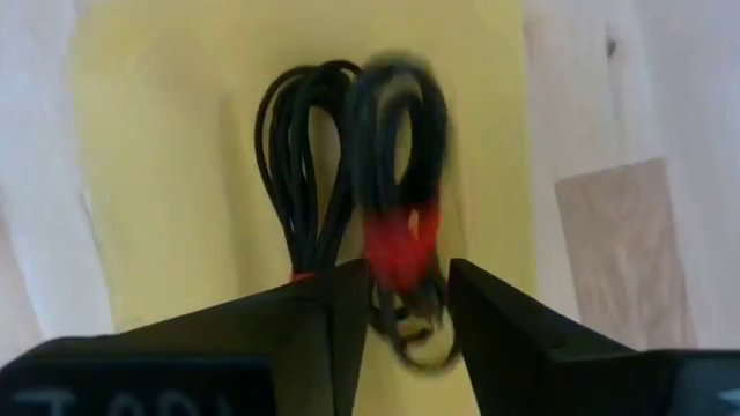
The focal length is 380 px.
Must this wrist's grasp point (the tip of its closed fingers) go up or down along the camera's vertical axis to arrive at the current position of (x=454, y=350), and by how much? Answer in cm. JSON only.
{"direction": "down", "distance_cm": 4.5}

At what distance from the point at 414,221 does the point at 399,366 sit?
7.9 centimetres

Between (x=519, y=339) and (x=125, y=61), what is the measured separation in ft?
0.66

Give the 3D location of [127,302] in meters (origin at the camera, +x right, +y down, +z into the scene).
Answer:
(-0.123, 0.045, 0.186)

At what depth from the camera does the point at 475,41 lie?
0.523ft

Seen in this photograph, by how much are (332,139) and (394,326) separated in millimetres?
83

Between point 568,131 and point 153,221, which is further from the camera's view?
point 153,221

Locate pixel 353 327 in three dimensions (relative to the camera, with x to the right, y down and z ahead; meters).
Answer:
(-0.004, 0.023, 0.074)

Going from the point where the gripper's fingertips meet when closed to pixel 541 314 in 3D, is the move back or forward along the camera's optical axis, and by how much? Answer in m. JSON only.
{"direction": "back", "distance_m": 0.039}

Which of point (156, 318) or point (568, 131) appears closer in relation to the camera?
point (568, 131)

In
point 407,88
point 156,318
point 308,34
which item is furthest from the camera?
point 156,318

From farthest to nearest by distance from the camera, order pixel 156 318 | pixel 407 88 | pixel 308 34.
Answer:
pixel 156 318 → pixel 308 34 → pixel 407 88

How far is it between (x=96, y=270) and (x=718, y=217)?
288 millimetres

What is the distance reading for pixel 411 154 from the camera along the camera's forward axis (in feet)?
0.48

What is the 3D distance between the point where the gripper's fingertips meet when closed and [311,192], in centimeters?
6.6

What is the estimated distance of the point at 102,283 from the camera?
0.19m

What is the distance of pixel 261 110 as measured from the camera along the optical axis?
16.9 cm

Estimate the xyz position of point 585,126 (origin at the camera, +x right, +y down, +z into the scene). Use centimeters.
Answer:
(9.0, -3.6, 15.9)

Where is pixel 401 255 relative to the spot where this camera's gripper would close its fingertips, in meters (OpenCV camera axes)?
(0.000, -0.003, 0.025)

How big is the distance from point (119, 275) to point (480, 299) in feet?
0.60

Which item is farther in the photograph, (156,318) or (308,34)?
(156,318)

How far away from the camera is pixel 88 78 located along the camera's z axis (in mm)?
177

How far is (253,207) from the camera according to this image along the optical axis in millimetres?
175

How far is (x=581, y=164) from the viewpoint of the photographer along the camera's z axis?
160 millimetres

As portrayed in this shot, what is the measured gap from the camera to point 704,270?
0.525 ft

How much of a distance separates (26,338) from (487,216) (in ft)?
0.79

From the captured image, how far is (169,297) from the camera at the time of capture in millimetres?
184
